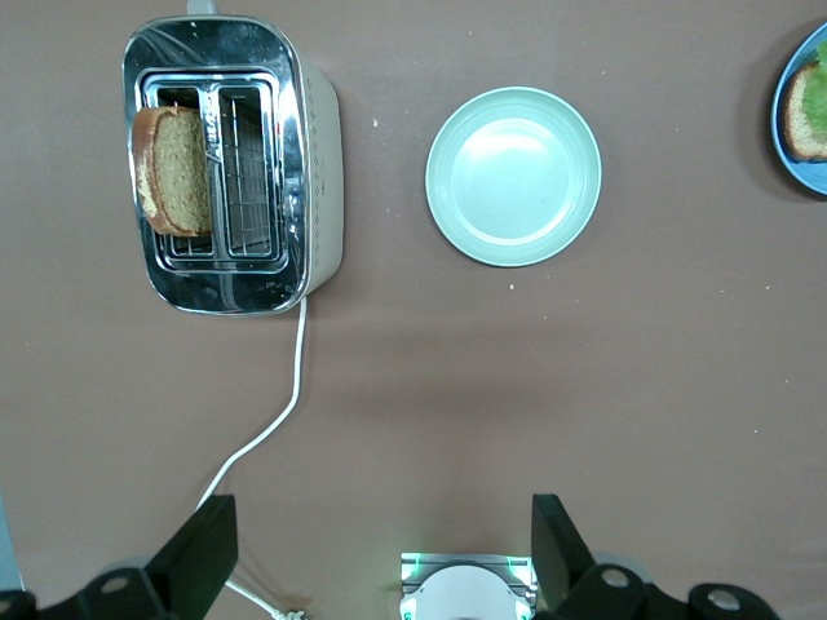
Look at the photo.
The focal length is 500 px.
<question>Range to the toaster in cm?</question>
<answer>45.5 centimetres</answer>
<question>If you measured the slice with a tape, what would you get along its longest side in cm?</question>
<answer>10.2 centimetres</answer>
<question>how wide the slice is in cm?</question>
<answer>6.5 centimetres</answer>
